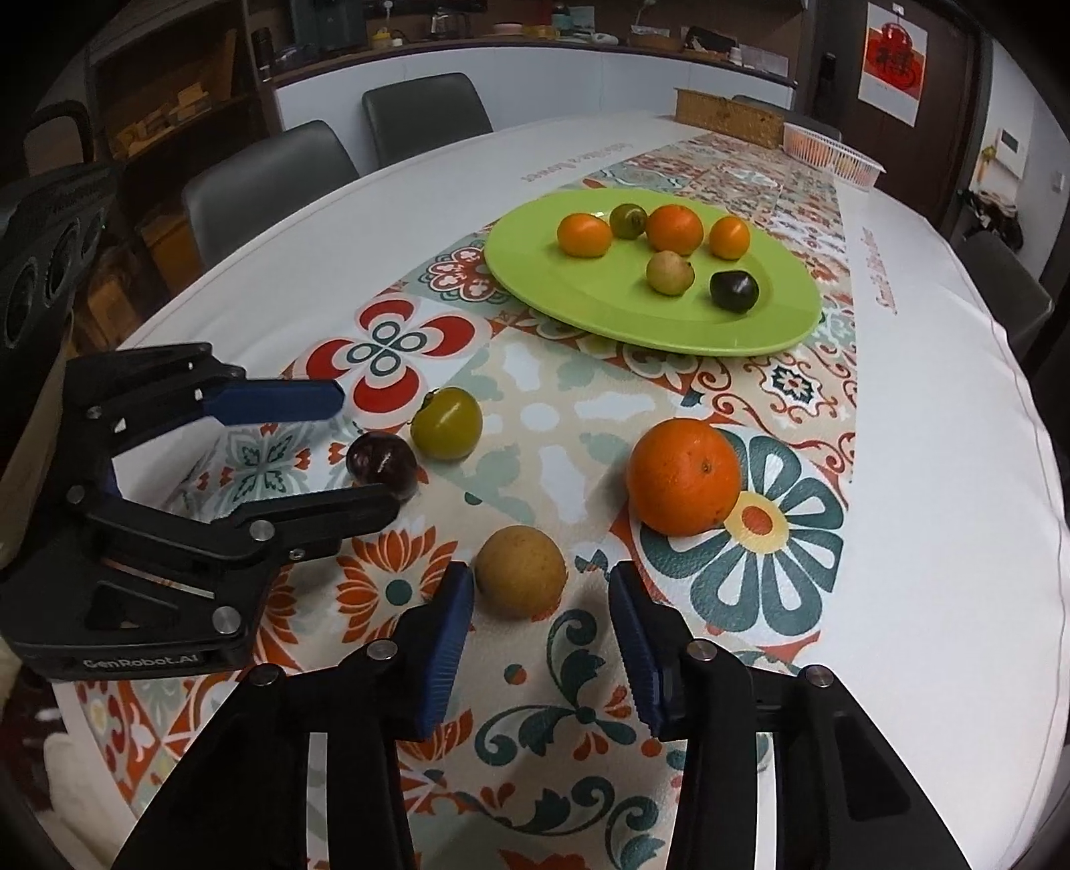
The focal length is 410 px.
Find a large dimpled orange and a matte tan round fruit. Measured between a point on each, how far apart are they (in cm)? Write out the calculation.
Large dimpled orange: at (684, 476), depth: about 12.2 cm
Matte tan round fruit: at (522, 569), depth: about 11.5 cm
Difference in the image plane: about 5.6 cm
Depth difference = 12.2 - 11.5 = 0.7 cm
Distance = sqrt(difference in the image plane^2 + depth difference^2) = sqrt(5.6^2 + 0.7^2) = 5.6 cm
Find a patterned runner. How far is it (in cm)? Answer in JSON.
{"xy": [582, 723], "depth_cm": 10.8}
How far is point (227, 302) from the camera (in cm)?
26.6
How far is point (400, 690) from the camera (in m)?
0.07
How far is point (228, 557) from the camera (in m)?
0.08
